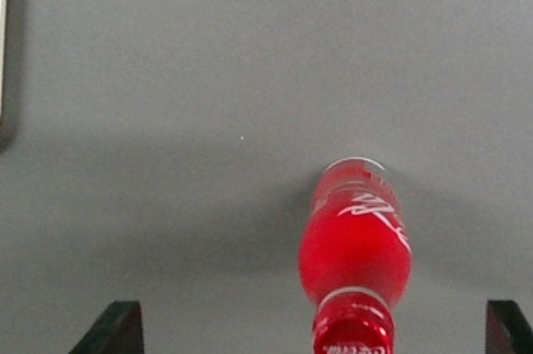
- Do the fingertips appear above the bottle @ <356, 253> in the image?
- no
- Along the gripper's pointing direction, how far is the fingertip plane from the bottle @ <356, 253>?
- 6.6 cm
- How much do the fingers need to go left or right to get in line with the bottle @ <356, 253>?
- 1.4 cm to the right
